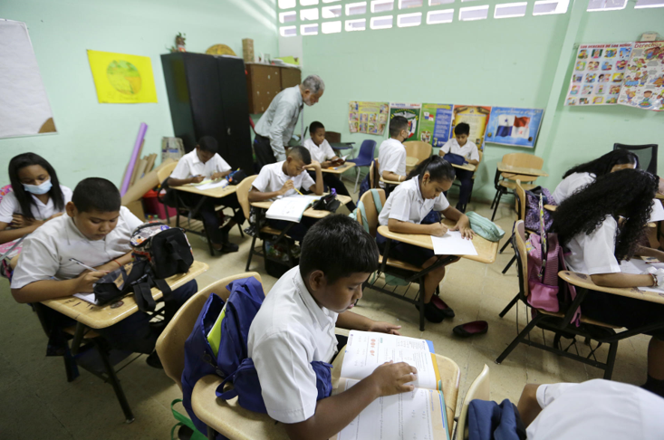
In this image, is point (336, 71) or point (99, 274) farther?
point (336, 71)

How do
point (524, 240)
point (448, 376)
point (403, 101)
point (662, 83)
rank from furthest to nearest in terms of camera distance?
point (403, 101)
point (662, 83)
point (524, 240)
point (448, 376)

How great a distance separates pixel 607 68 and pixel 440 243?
402 centimetres

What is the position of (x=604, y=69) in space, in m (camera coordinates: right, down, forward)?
(3.52, -1.95, 3.70)

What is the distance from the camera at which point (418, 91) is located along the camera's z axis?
4.93m

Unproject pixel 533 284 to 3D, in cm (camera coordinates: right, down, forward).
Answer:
(112, 36, 160)

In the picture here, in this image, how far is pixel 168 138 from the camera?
418cm

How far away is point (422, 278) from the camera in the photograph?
204cm

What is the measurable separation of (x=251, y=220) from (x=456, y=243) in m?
1.75

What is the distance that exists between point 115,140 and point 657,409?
4773 mm

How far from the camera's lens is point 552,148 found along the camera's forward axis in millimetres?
4273

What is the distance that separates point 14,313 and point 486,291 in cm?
382

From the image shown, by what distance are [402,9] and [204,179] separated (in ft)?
13.8

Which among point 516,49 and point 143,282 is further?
point 516,49

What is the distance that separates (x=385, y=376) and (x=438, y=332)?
1.48m

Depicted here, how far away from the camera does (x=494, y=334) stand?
6.86 feet

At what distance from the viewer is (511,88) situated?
4281mm

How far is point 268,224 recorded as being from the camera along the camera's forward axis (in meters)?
2.59

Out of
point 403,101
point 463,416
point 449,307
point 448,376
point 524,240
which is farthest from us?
point 403,101

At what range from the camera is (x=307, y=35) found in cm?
561

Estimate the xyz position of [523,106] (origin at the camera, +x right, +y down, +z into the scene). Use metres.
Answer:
(2.84, -1.69, 4.26)

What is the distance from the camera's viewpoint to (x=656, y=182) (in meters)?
1.48

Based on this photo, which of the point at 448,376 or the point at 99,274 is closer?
the point at 448,376
